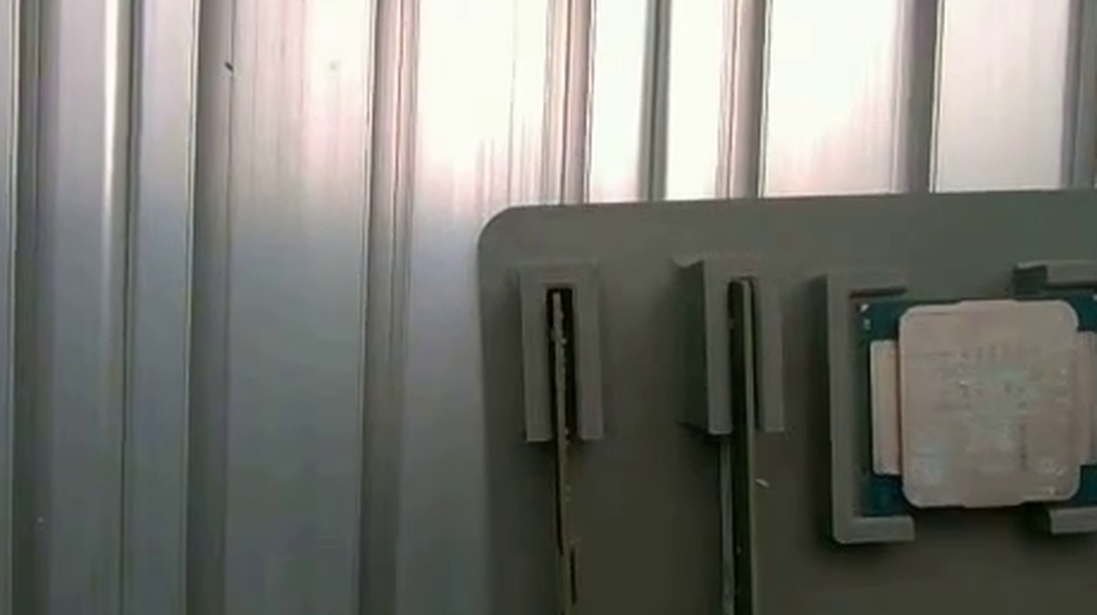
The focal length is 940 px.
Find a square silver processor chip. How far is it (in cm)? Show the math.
Location: (993, 418)
Edge pixels: (992, 300), (997, 503)
Apparent size = √((997 − 992)² + (503 − 300)²) = 203 px
Actual size ≈ 4.3 cm
Distance = focal length × actual size ÷ apparent size = 940 × 4.3 ÷ 203 = 19.9 cm
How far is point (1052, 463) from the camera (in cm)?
19.8
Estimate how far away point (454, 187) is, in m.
0.21
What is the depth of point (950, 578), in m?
0.21
